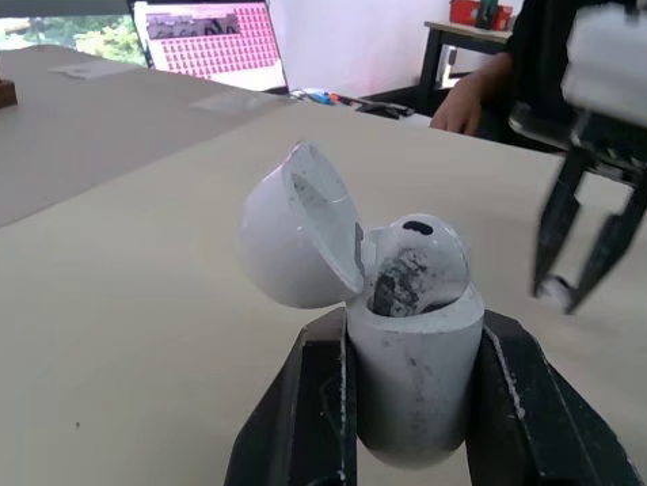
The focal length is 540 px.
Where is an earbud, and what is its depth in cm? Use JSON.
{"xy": [423, 274], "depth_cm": 7.3}
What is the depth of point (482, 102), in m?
0.916
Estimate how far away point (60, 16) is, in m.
0.823
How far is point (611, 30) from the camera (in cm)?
17.8
